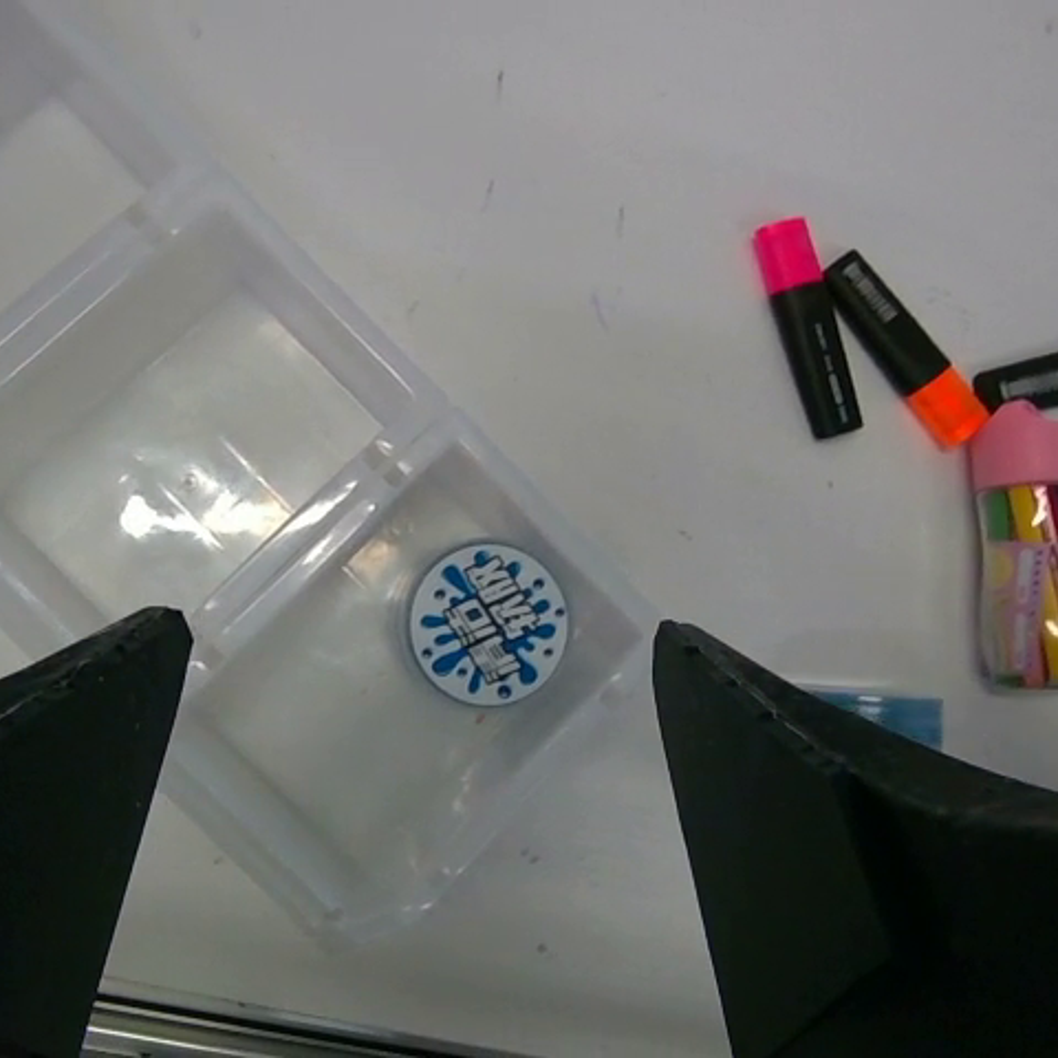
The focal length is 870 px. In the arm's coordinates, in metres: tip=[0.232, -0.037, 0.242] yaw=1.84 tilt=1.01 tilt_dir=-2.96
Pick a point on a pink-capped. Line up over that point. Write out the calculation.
Pink-capped: at (803, 329)
Spot straight below the gripper: (359, 641)
Error right in the picture: about 0.201 m
Error up in the picture: about 0.146 m
Picture right, in the arm's axes = (cos(yaw), sin(yaw)) = (cos(1.84), sin(1.84)) = (-0.266, 0.964)
Picture up, in the arm's axes = (-sin(yaw), cos(yaw)) = (-0.964, -0.266)
Move = error right * picture right + error up * picture up = 0.201 * (-0.266, 0.964) + 0.146 * (-0.964, -0.266) = (-0.194, 0.155) m
Goal = tip + move = (0.232, -0.037) + (-0.194, 0.155) = (0.038, 0.118) m
Length of the move = sqrt((-0.194)^2 + 0.155^2) = 0.248 m
Lined up before the move (within 0.02 m)? 0.248 >= 0.02, so no
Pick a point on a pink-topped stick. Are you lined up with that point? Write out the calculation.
Pink-topped stick: at (1028, 554)
Spot straight below the gripper: (359, 641)
Error right in the picture: about 0.292 m
Error up in the picture: about 0.041 m
Picture right, in the arm's axes = (cos(yaw), sin(yaw)) = (cos(1.84), sin(1.84)) = (-0.266, 0.964)
Picture up, in the arm's axes = (-sin(yaw), cos(yaw)) = (-0.964, -0.266)
Move = error right * picture right + error up * picture up = 0.292 * (-0.266, 0.964) + 0.041 * (-0.964, -0.266) = (-0.117, 0.271) m
Goal = tip + move = (0.232, -0.037) + (-0.117, 0.271) = (0.115, 0.234) m
Length of the move = sqrt((-0.117)^2 + 0.271^2) = 0.295 m
Lined up (within 0.02 m)? 0.295 >= 0.02, so no
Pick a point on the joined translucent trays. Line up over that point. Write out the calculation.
Joined translucent trays: at (78, 331)
Spot straight below the gripper: (359, 641)
Error right in the picture: about -0.106 m
Error up in the picture: about 0.108 m
Picture right, in the arm's axes = (cos(yaw), sin(yaw)) = (cos(1.84), sin(1.84)) = (-0.266, 0.964)
Picture up, in the arm's axes = (-sin(yaw), cos(yaw)) = (-0.964, -0.266)
Move = error right * picture right + error up * picture up = -0.106 * (-0.266, 0.964) + 0.108 * (-0.964, -0.266) = (-0.076, -0.131) m
Goal = tip + move = (0.232, -0.037) + (-0.076, -0.131) = (0.156, -0.168) m
Length of the move = sqrt((-0.076)^2 + (-0.131)^2) = 0.151 m
Lined up before the move (within 0.02 m)? 0.151 >= 0.02, so no
